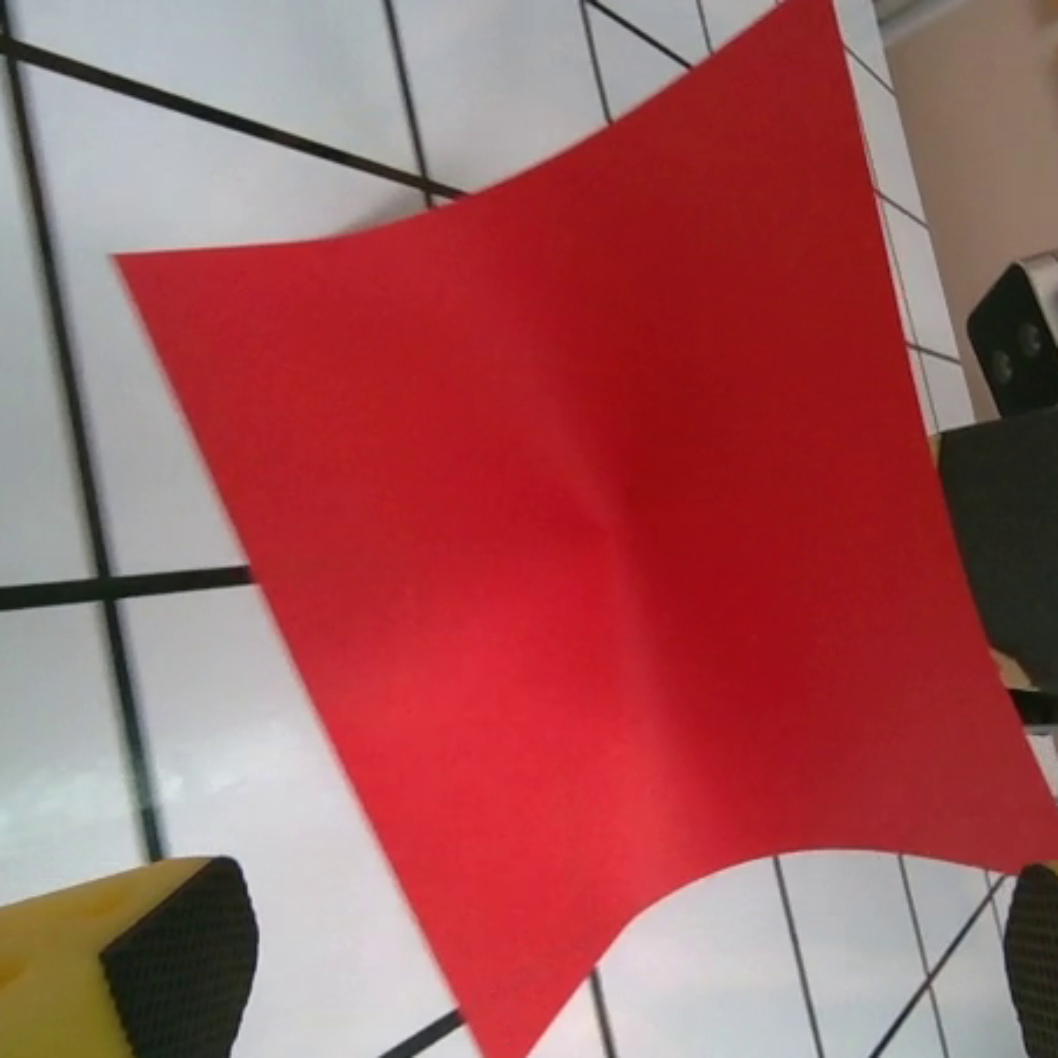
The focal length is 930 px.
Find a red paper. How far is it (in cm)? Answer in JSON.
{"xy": [566, 449], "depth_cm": 23.5}
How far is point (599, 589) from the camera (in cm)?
24.4
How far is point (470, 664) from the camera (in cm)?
21.9
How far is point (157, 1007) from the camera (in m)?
0.08
